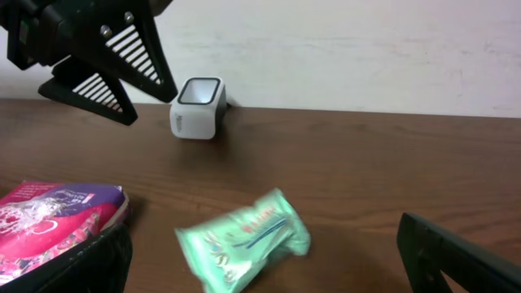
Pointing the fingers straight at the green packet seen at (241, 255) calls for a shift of 2 cm left and 13 cm down.
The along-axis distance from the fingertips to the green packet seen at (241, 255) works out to 11 cm.
